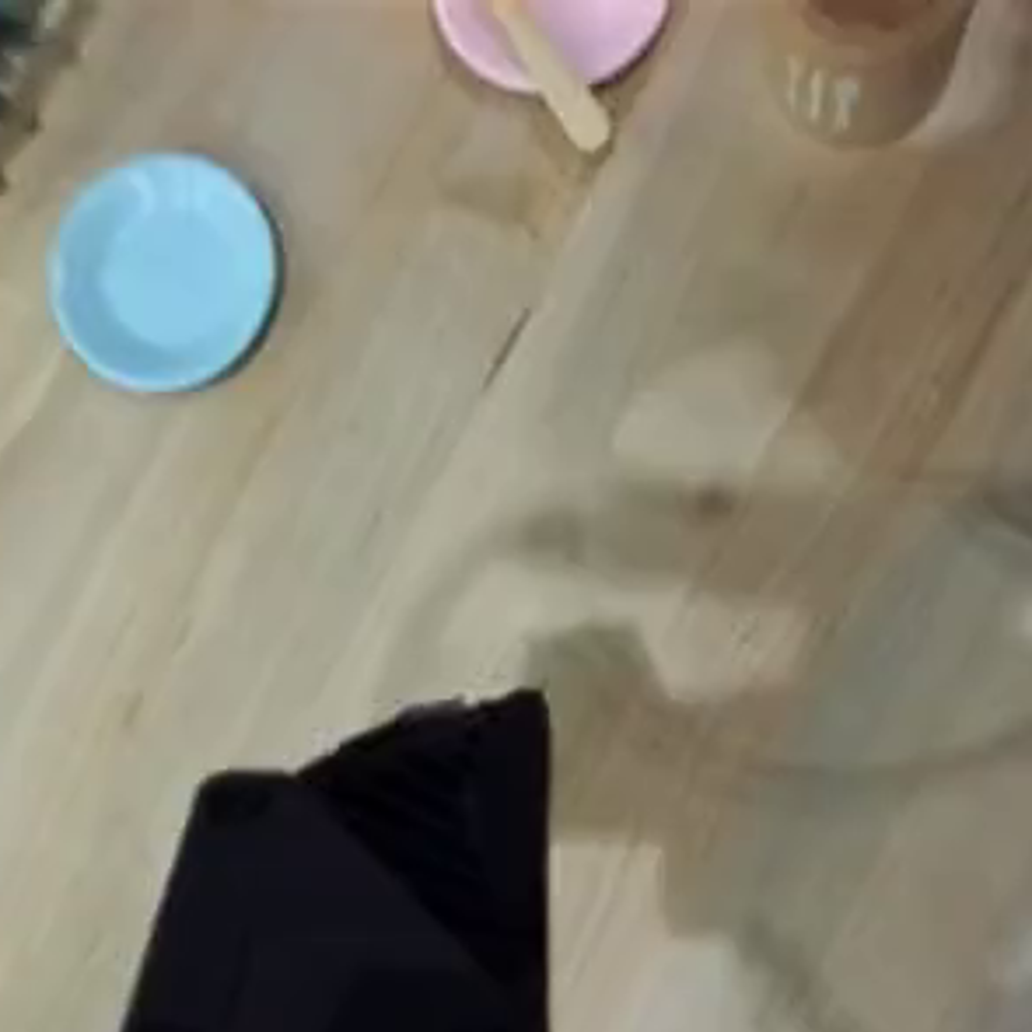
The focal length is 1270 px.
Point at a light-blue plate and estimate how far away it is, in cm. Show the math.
Location: (162, 260)
Endpoints: (164, 155), (164, 390)
Apparent span = 390 − 155 = 235 px
True span ≈ 7.8 cm
Depth = focal length × true span / apparent span = 1270 × 7.8 / 235 = 42.2 cm
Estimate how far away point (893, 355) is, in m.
0.400
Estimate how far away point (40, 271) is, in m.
0.442
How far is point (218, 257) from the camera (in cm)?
42.7
